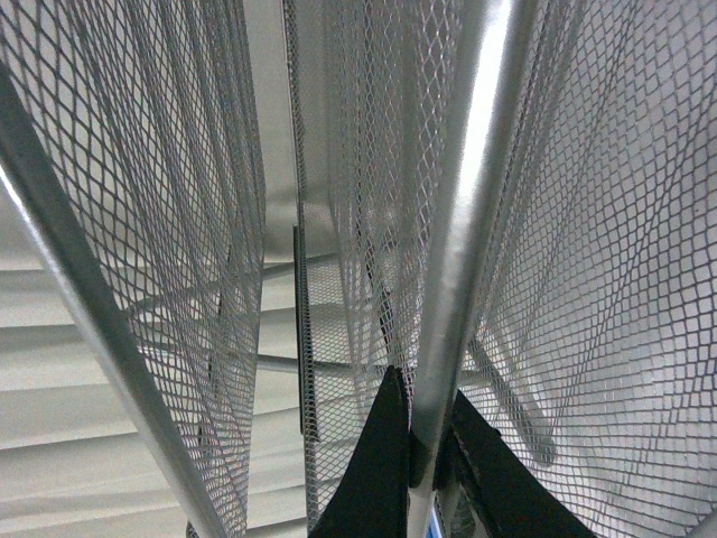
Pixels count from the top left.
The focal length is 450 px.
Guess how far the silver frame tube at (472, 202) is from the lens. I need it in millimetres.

Estimated at 61 mm.

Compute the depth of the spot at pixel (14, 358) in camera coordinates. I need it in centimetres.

The spot at pixel (14, 358) sits about 45.2 cm away.

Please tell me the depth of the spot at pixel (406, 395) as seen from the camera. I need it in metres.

About 0.082 m.

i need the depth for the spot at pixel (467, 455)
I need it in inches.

2.7 in.

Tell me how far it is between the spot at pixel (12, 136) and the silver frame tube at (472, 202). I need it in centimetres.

About 6.7 cm, straight-line.

